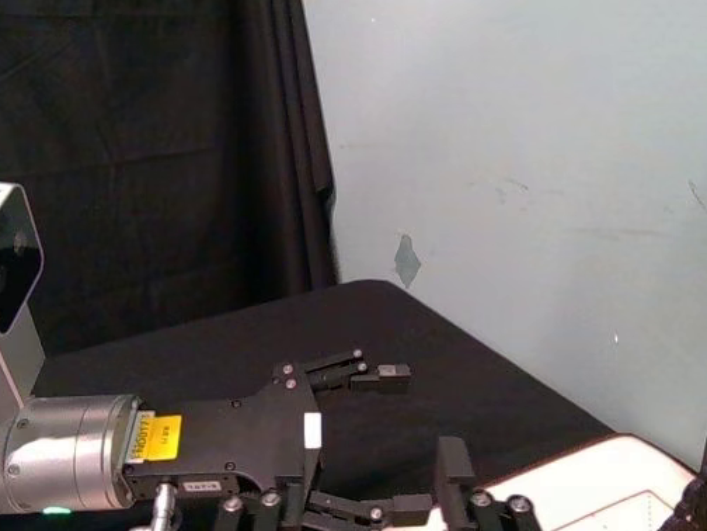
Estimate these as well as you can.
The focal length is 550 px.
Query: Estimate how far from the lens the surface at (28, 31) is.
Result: About 0.715 m.
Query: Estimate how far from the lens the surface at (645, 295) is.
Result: About 0.397 m.
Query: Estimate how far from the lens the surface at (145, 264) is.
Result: About 0.860 m.
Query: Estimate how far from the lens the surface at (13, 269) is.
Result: About 0.199 m.
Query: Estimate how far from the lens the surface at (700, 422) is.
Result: About 0.377 m.
